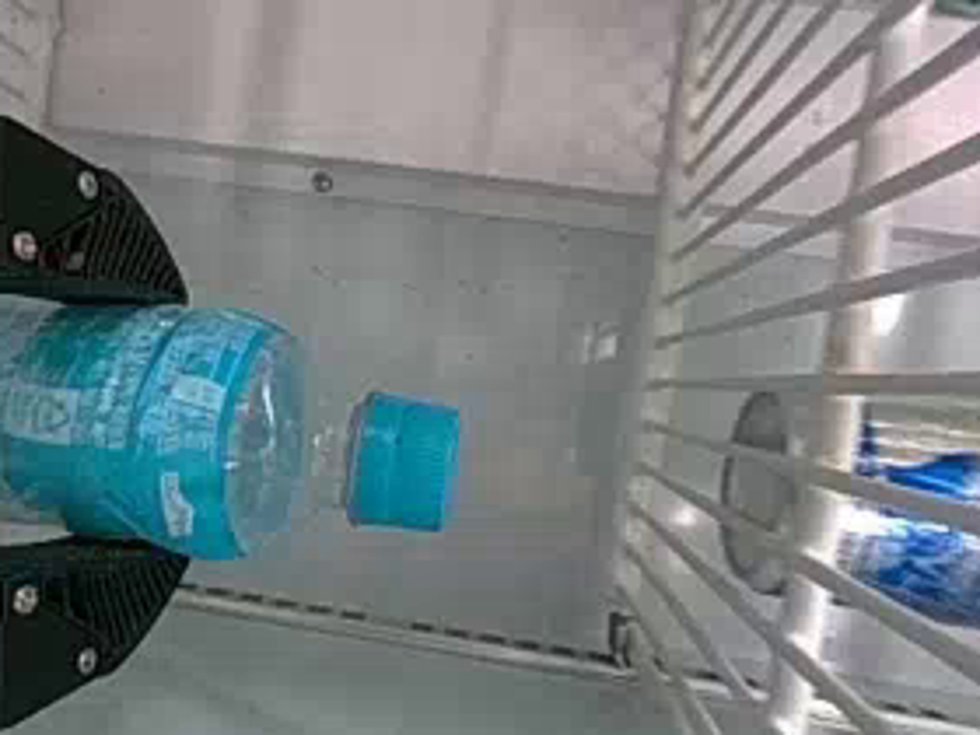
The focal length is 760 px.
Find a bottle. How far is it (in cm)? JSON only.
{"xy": [110, 421], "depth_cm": 15.4}
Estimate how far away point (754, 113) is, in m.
0.293
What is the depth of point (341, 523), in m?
0.332
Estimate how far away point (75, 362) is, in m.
0.162
